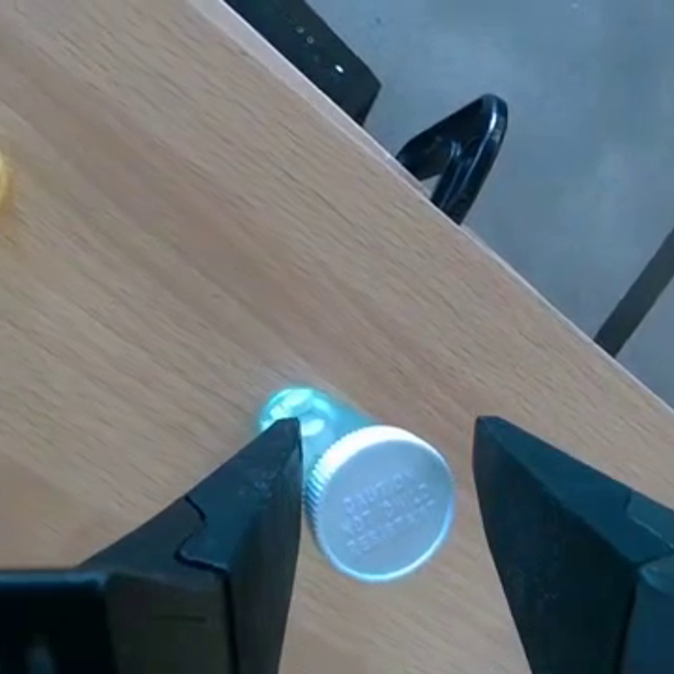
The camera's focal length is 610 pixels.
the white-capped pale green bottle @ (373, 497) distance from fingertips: 15 millimetres.
